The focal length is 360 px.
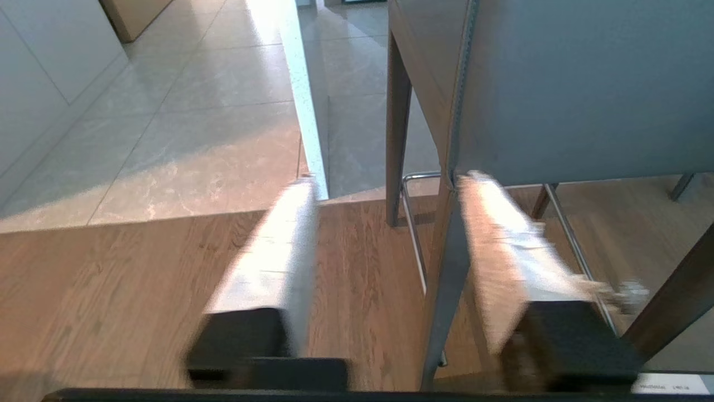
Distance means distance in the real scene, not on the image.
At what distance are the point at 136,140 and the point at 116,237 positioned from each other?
0.462 m

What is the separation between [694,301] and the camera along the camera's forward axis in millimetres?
463

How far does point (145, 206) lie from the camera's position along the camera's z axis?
40.91 inches

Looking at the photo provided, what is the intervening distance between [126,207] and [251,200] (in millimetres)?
366

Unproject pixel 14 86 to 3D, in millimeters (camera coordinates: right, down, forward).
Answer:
(-1103, -384, 1153)

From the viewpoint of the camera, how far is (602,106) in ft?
0.797

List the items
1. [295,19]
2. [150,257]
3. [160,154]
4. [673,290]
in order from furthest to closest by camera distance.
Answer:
1. [160,154]
2. [150,257]
3. [295,19]
4. [673,290]

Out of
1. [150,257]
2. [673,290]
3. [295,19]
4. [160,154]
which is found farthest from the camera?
[160,154]

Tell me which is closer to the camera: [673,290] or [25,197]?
[673,290]

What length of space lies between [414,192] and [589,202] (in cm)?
47.3

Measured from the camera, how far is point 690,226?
0.901 meters

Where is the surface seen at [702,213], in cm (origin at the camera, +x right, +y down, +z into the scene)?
(89.7, 1.7, 92.6)

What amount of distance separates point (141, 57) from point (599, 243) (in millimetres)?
2078

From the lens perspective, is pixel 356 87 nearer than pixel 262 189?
No

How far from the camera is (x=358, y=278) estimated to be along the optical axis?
0.852 m

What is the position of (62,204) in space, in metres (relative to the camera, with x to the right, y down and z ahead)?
(-0.880, -0.005, 1.070)

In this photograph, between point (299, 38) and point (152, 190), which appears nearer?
point (299, 38)

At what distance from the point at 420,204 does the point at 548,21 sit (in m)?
0.807

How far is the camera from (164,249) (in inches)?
36.74

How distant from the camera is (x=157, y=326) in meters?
0.794

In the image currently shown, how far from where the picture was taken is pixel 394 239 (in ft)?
3.029

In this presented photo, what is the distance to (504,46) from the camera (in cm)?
21.0

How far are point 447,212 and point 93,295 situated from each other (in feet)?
2.992
